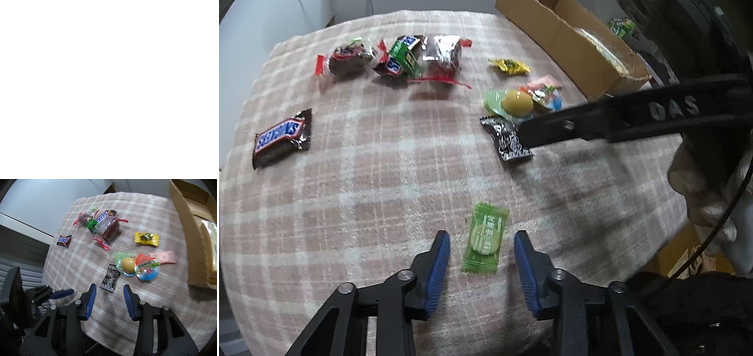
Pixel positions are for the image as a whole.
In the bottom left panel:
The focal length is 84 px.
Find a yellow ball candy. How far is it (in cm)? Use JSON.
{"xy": [128, 263], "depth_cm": 13.6}
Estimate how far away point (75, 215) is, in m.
0.26
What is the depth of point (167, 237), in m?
0.13
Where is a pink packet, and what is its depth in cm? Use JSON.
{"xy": [164, 256], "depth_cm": 12.3}
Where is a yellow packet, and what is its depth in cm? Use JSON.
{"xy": [146, 238], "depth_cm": 13.5}
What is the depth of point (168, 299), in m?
0.11
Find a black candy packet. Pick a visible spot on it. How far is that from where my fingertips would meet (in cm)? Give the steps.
Where the fingertips would meet: pixel (109, 287), depth: about 12.9 cm
Black candy packet: pixel (110, 278), depth: about 15.5 cm
Forward = object depth - fingertip depth = 15.5 - 12.9 = 2.6 cm
Right of the fingertips: about 0.1 cm
Down from the fingertips: about -1.2 cm
Distance = sqrt(forward^2 + right^2 + down^2) = sqrt(2.6^2 + 0.1^2 + (-1.2)^2) = 2.9 cm
